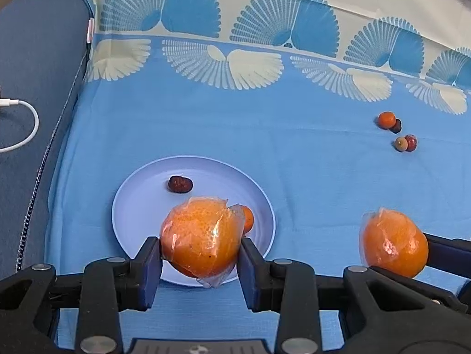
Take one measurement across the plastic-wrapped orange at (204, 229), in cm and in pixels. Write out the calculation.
Real span ≈ 3.7 cm
Endpoints: (185, 276), (218, 198)
Span in pixels = √((218 − 185)² + (276 − 198)²) = 85 px
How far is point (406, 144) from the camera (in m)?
0.58
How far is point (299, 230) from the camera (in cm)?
43.6
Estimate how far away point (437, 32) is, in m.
0.75
